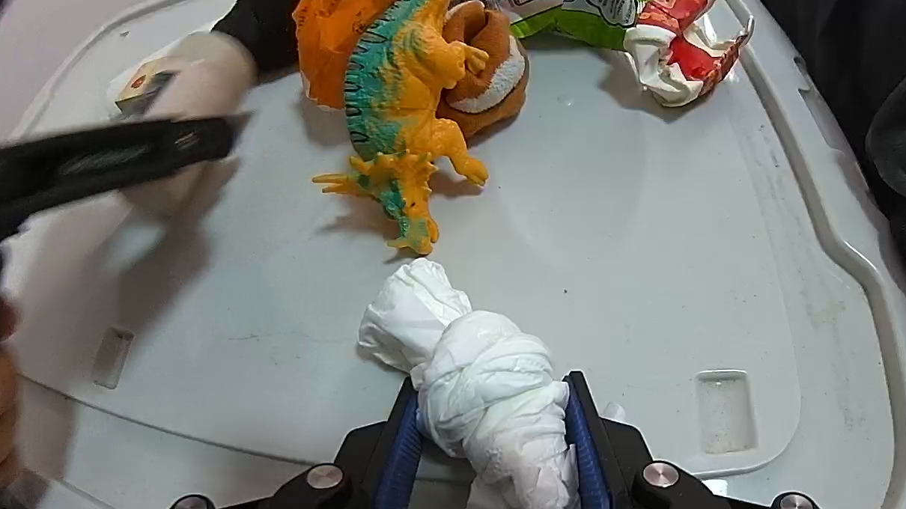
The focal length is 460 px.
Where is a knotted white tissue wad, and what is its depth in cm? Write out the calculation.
Pixel: (492, 400)
Opposite edges: (429, 437), (552, 368)
Size in the image = √((552 − 429)² + (437 − 368)²) = 141 px
Real size ≈ 3.3 cm
Distance from the camera = focal length × real size ÷ size in the image = 460 × 3.3 ÷ 141 = 10.8 cm
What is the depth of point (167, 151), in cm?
10.8
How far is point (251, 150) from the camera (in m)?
0.191
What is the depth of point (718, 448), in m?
0.121
